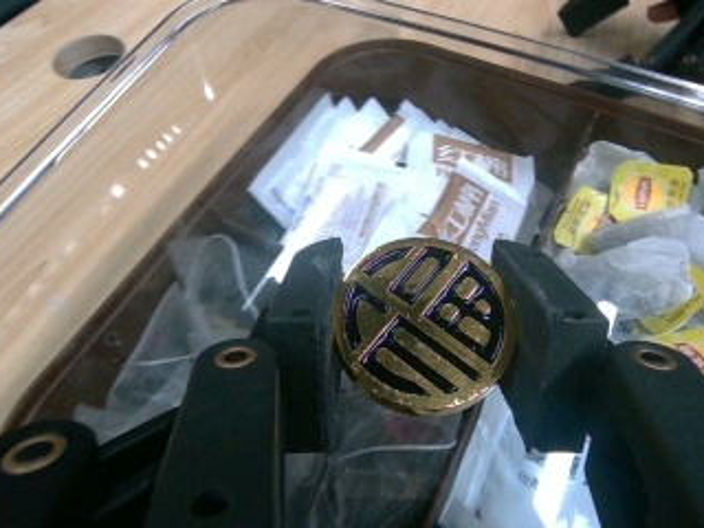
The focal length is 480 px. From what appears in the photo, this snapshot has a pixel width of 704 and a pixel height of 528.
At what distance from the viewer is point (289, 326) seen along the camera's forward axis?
0.252 ft

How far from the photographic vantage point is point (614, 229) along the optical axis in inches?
7.67

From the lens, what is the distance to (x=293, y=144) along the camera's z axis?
0.739ft

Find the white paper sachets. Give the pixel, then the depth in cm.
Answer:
(379,192), 22.0 cm

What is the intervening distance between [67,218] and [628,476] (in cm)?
28.7

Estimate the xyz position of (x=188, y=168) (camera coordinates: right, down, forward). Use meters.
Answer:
(-0.095, -0.056, 0.281)

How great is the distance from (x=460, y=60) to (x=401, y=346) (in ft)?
0.615

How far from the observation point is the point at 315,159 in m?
0.231

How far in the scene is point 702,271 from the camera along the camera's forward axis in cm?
16.6

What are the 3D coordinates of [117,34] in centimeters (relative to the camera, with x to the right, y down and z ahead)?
(-17.1, -16.9, 35.3)

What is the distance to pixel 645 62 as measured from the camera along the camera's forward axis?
25.5 centimetres

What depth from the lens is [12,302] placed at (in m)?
0.242

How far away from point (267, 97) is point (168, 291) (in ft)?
0.584

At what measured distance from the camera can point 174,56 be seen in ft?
1.102

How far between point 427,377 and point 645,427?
1.47 inches

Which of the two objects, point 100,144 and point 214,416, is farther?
point 100,144

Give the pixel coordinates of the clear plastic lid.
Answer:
[115, 207]

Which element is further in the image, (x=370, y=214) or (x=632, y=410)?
(x=370, y=214)

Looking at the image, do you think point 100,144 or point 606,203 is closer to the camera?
point 606,203
